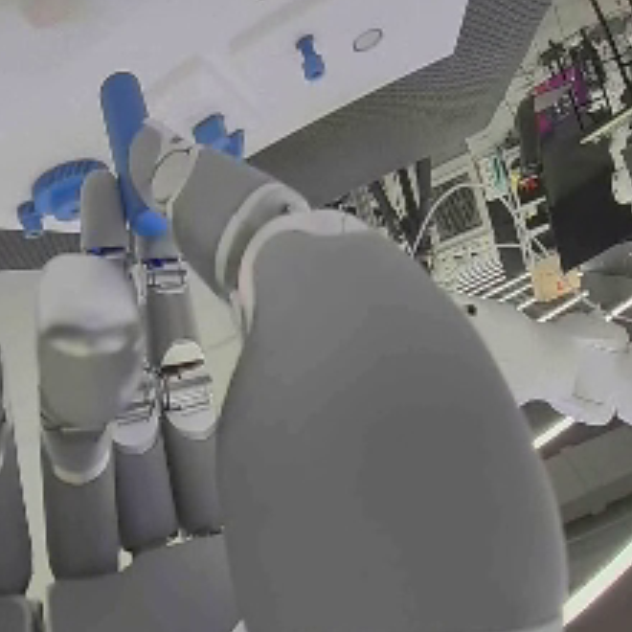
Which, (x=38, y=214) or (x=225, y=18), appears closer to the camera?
(x=225, y=18)

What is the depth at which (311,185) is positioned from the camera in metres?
0.577

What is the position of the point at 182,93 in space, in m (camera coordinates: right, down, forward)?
(-0.080, -0.111, 0.215)

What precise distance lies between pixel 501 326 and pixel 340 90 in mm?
267

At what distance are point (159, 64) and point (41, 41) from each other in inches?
2.65

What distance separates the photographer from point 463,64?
35.4 cm

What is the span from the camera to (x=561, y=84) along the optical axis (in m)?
1.923

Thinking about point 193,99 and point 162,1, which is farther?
point 193,99

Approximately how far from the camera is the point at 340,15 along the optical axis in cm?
20.4

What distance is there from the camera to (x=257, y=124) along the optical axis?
0.301 meters

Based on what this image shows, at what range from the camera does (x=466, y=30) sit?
0.289 meters

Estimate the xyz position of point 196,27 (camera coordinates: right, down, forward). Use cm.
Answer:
(-5.6, -11.7, 16.8)

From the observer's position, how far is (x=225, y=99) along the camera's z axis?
0.243 meters

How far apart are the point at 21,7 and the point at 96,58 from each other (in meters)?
0.052

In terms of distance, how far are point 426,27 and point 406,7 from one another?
0.143 feet

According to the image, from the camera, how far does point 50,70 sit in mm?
142
